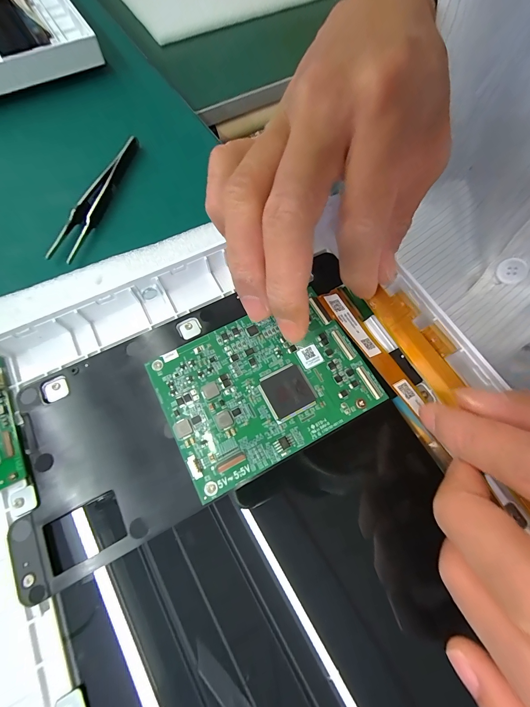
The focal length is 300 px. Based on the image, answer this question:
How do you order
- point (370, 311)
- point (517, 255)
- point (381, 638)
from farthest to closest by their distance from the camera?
point (381, 638) > point (517, 255) > point (370, 311)

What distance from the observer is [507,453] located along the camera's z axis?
0.089 meters

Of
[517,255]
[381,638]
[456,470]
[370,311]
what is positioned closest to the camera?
[456,470]

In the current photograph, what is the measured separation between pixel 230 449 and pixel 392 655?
1.648 metres

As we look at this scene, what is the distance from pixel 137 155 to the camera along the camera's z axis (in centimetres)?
23.4

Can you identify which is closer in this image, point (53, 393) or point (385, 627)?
point (53, 393)

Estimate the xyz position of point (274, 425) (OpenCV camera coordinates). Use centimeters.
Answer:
(0.4, 3.3, 13.6)

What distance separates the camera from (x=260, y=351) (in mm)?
149

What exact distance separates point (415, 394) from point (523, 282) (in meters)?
0.166

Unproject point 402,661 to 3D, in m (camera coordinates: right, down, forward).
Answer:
(0.536, 1.196, 1.173)

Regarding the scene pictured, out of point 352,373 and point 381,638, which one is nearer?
point 352,373

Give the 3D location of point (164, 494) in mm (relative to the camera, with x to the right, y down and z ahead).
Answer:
(-43, 61, 130)

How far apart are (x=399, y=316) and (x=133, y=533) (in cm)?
15.3

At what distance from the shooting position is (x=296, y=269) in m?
0.113

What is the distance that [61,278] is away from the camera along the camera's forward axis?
0.178m

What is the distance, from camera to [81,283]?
17.8 centimetres

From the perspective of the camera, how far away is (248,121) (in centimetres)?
35.0

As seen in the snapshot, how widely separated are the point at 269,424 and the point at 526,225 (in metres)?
0.220

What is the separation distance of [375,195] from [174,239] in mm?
127

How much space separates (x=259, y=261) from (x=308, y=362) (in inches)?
2.14

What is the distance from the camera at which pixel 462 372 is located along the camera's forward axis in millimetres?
148

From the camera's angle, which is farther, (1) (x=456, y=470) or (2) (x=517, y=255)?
(2) (x=517, y=255)

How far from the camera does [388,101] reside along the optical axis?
98 mm
